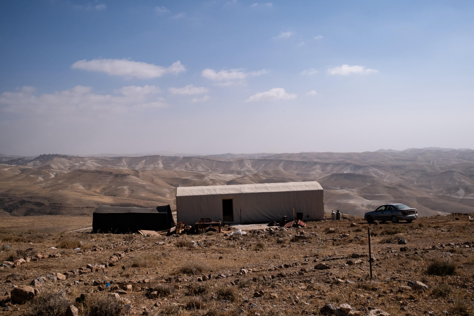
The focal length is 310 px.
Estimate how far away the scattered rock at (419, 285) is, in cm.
655.5
